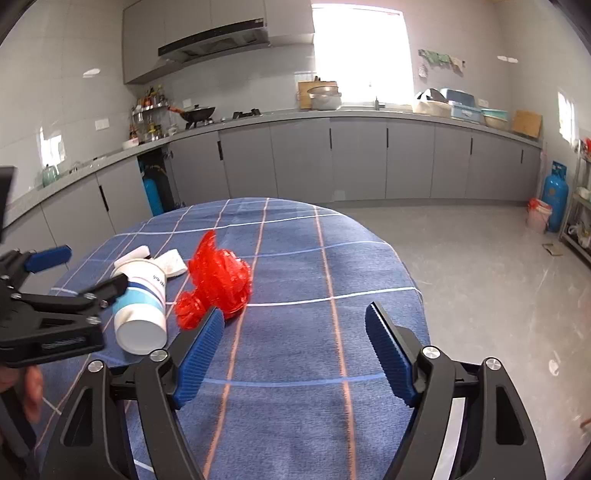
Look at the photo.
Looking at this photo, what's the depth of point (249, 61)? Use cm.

Roughly 171.0 centimeters.

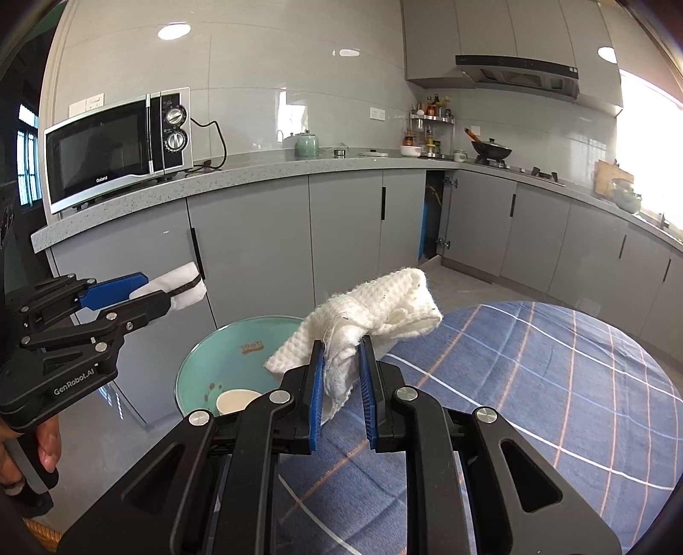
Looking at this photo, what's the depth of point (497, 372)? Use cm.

Roughly 25.3 centimeters.

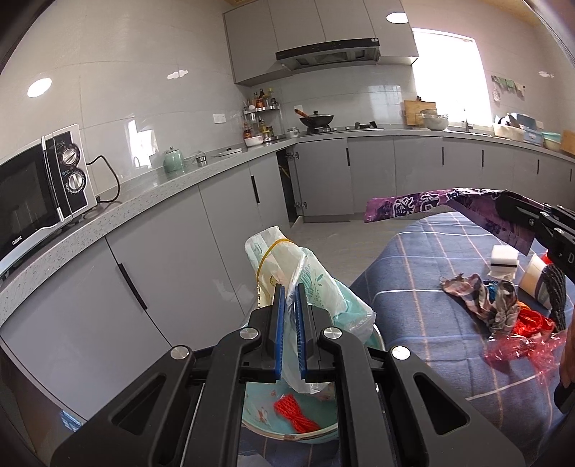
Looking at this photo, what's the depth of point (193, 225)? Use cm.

Roughly 69.8 centimeters.

